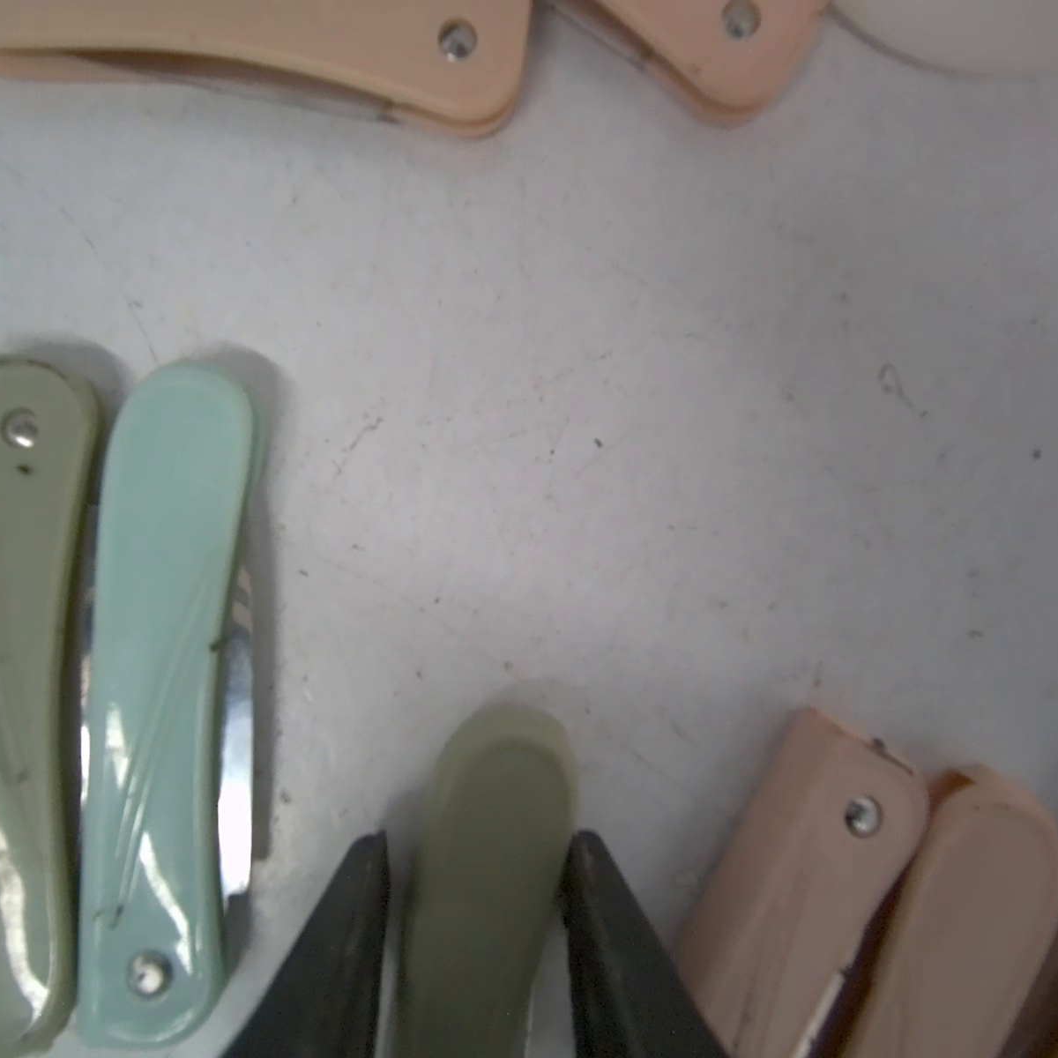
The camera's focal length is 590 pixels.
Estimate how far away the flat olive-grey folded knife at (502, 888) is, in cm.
8.5
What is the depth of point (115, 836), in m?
0.09
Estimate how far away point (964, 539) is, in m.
0.10
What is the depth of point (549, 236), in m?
0.10
